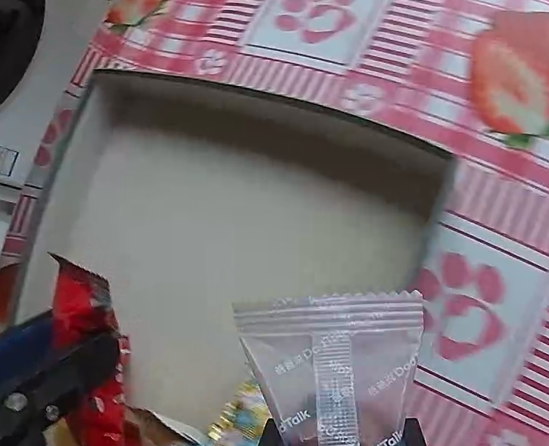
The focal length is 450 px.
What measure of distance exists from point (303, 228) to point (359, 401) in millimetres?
98

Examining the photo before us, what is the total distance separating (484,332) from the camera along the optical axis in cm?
15.8

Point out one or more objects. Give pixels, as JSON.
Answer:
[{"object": "clear DadTalk packet", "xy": [334, 400]}]

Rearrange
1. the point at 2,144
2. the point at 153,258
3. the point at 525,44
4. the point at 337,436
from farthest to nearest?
1. the point at 2,144
2. the point at 153,258
3. the point at 525,44
4. the point at 337,436

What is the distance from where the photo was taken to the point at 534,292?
0.153 meters

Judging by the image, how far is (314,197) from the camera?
7.63 inches

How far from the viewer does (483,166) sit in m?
0.171

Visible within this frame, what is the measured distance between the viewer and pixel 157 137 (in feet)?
0.774

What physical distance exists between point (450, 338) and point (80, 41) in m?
1.182

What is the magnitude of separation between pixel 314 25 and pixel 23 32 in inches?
38.59

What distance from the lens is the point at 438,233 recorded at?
0.173 metres

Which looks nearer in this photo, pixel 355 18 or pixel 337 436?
pixel 337 436

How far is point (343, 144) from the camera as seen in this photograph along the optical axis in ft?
0.635

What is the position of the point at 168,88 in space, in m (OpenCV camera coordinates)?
(-0.056, -0.071, 0.223)

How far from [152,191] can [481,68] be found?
6.71 inches

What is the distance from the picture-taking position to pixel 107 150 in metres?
0.254

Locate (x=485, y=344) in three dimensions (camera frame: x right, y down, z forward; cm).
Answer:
(8.2, 4.6, 15.7)

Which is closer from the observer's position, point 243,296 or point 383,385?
point 383,385
